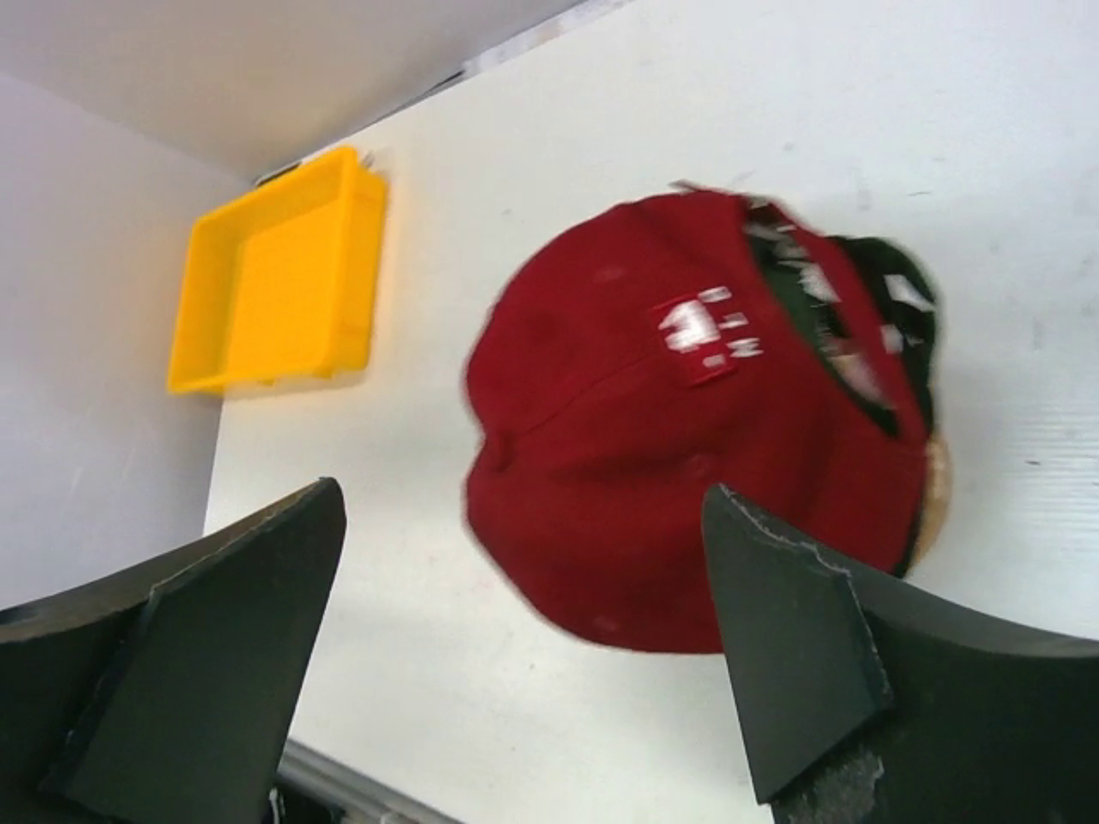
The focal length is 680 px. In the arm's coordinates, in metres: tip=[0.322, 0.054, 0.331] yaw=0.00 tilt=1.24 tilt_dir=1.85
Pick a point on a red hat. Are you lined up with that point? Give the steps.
Red hat: pixel (643, 373)
Spot straight below the gripper: (685, 527)
Gap right in the image ≈ -0.005 m
Gap up in the image ≈ 0.047 m
Image right, in the arm's axes = (cos(yaw), sin(yaw)) = (cos(0.00), sin(0.00)) = (1.000, 0.000)
Image up, in the arm's axes = (-sin(yaw), cos(yaw)) = (0.000, 1.000)
Move = gap right · image right + gap up · image up = -0.005 · (1.000, 0.000) + 0.047 · (0.000, 1.000) = (-0.005, 0.047) m
Target = tip + move = (0.322, 0.054) + (-0.005, 0.047) = (0.317, 0.101) m
Distance to move = √((-0.005)² + 0.047²) = 0.047 m
Lined up (within 0.02 m)? 0.047 ≥ 0.02, so no
